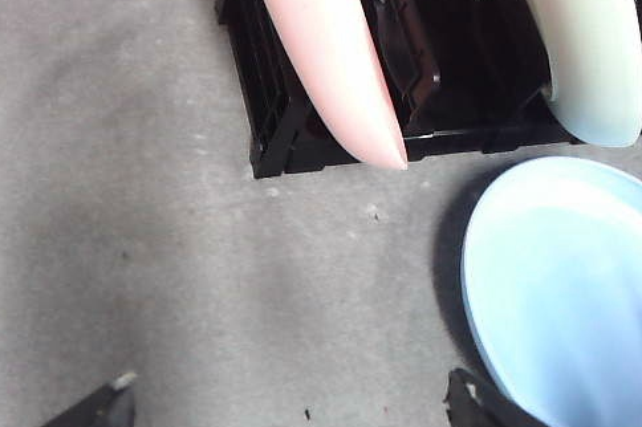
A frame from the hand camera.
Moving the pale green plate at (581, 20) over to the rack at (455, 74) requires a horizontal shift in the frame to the left.
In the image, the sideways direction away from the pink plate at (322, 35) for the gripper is left.
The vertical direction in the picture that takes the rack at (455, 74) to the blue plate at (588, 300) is down.
